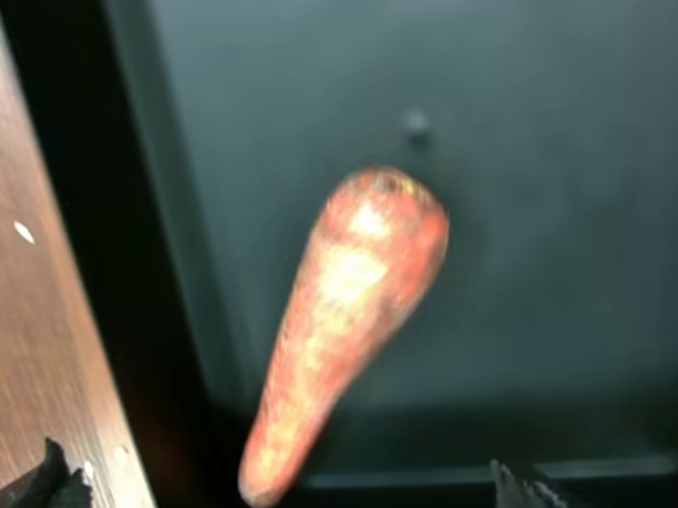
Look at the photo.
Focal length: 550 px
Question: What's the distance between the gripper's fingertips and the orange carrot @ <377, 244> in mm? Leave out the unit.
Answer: 72

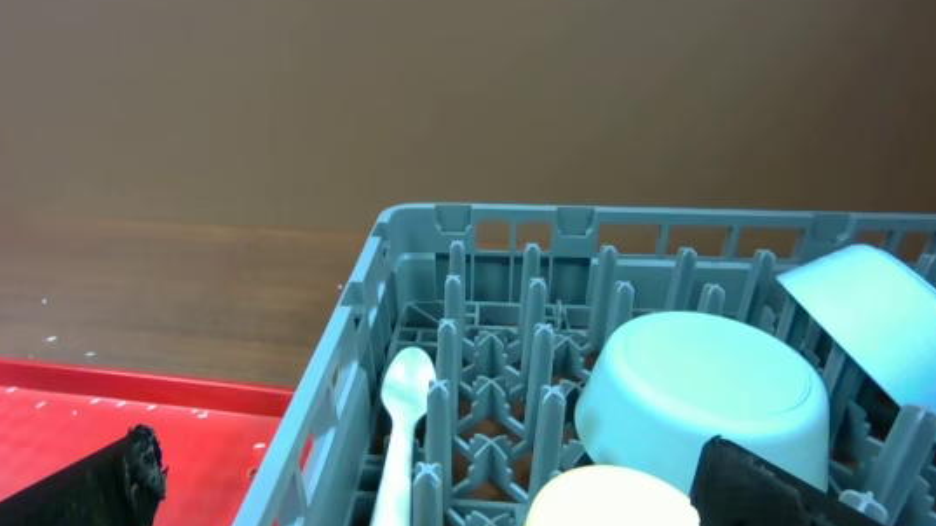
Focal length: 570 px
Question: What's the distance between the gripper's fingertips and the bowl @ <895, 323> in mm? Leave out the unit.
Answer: 290

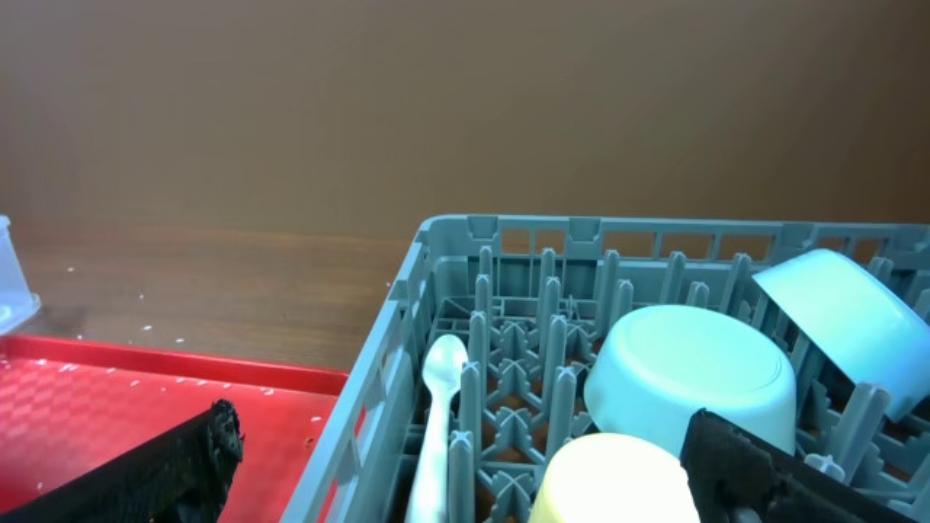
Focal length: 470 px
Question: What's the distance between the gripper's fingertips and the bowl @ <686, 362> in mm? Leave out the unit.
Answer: 207

